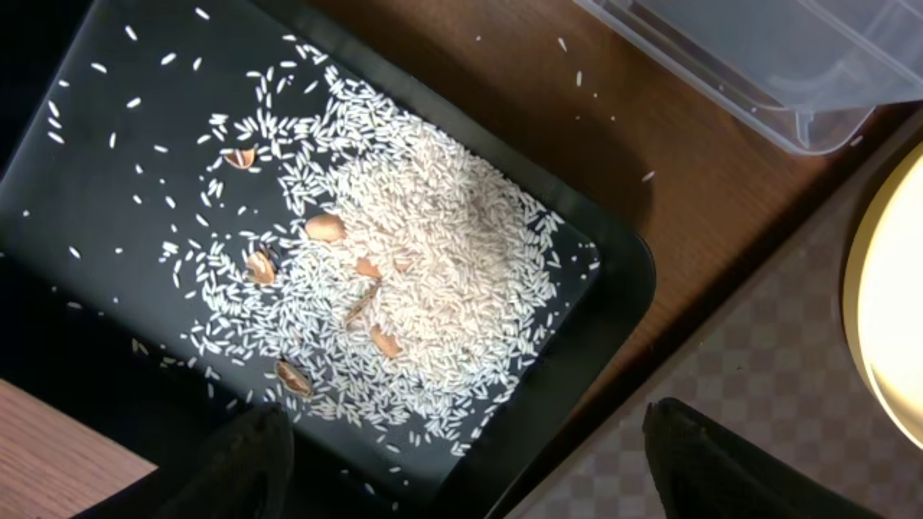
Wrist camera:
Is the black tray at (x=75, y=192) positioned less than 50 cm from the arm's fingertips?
Yes.
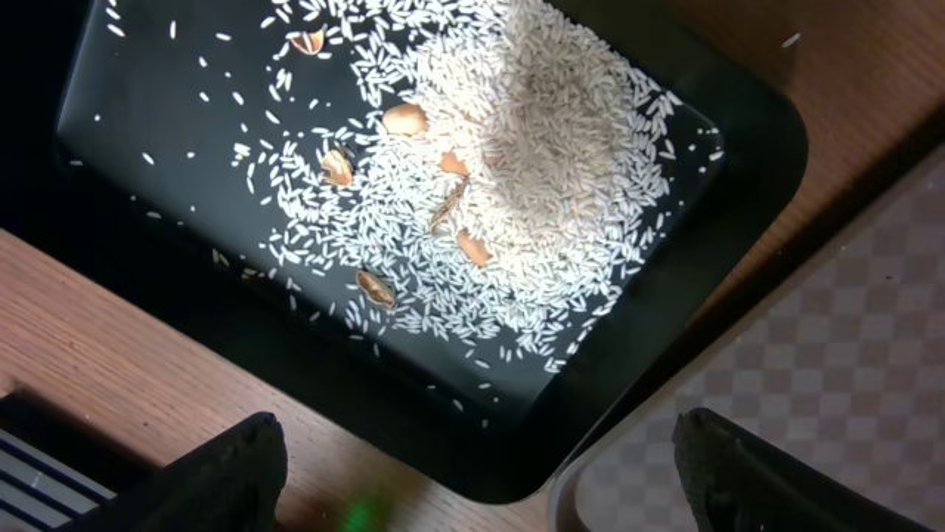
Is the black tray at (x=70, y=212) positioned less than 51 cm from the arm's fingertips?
Yes.
